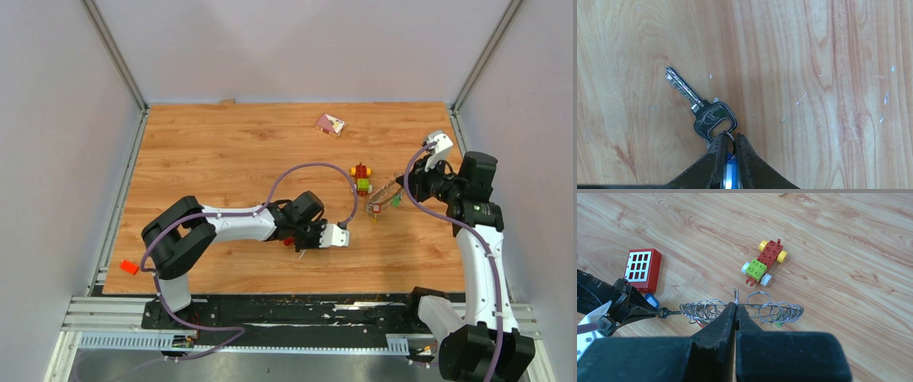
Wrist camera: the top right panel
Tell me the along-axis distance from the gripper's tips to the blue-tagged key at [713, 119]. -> 10 millimetres
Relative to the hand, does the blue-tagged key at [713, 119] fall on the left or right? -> left
